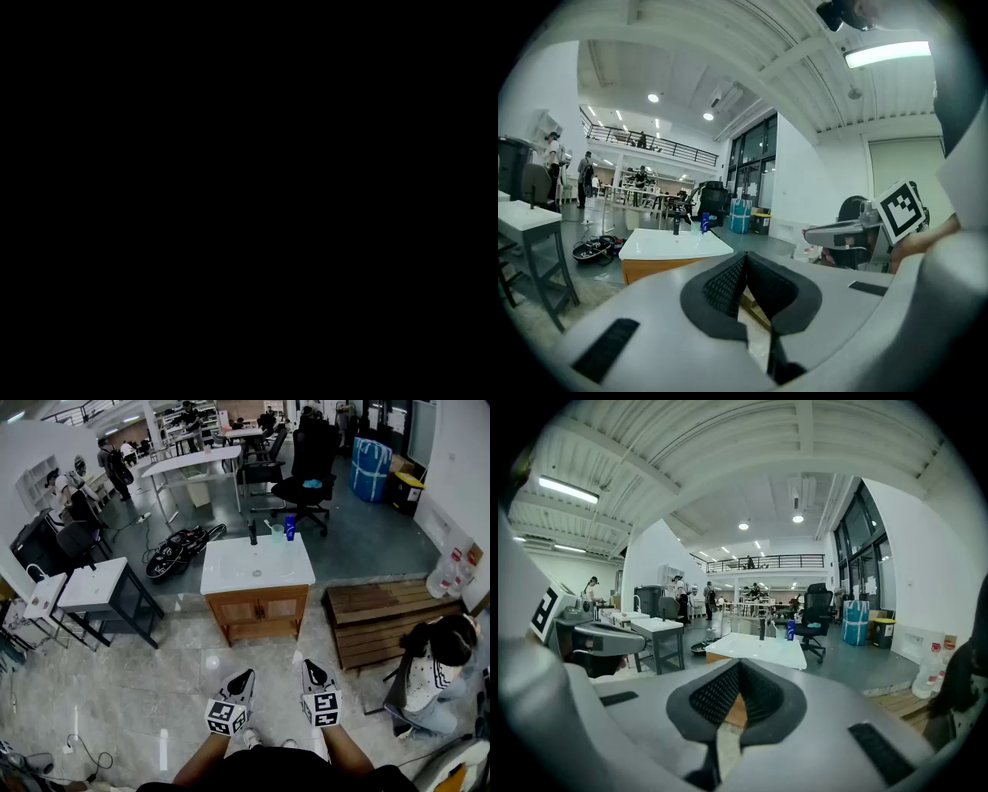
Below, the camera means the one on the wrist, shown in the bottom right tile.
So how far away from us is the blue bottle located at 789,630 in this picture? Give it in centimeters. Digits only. 82
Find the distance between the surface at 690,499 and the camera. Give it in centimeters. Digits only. 134
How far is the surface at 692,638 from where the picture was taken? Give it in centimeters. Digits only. 220
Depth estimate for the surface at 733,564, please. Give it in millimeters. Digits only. 6808
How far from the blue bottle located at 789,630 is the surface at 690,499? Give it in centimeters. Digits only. 215
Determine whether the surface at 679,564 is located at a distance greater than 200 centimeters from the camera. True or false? true
